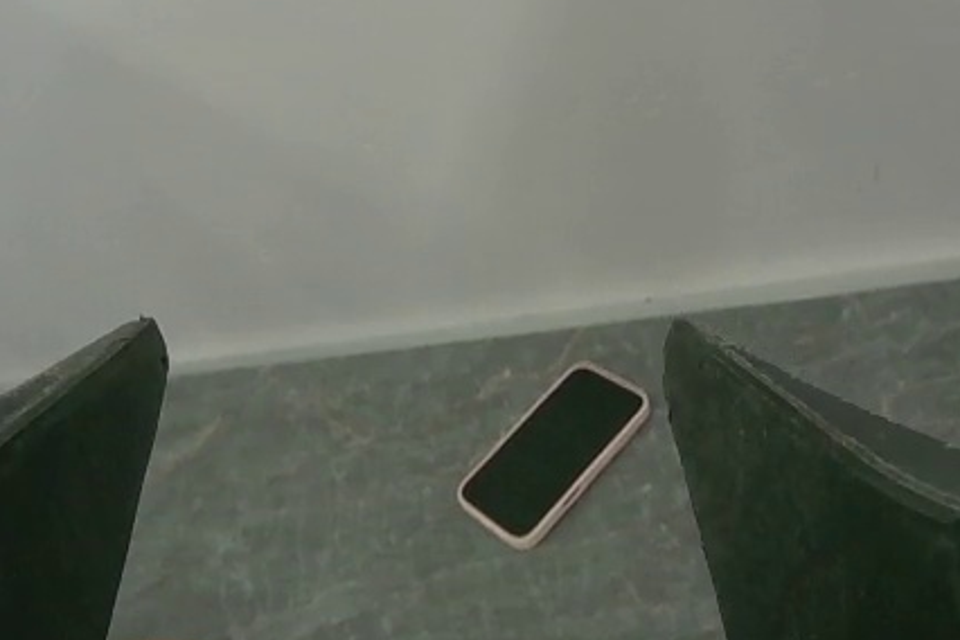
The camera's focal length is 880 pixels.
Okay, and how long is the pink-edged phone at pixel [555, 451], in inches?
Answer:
The true length of the pink-edged phone at pixel [555, 451], not its pixel size, is 6.0 inches.
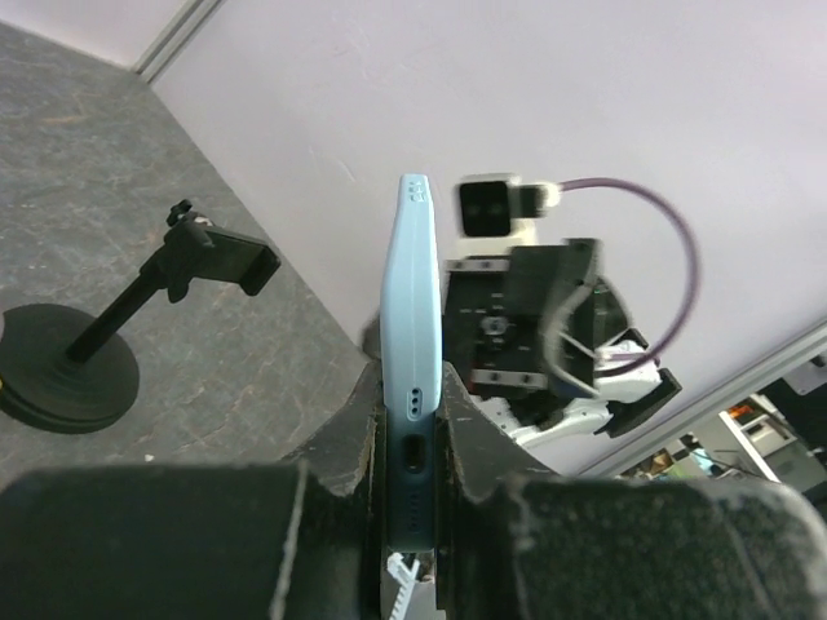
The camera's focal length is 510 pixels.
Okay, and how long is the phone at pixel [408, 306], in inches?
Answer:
The true length of the phone at pixel [408, 306], not its pixel size, is 3.6 inches.
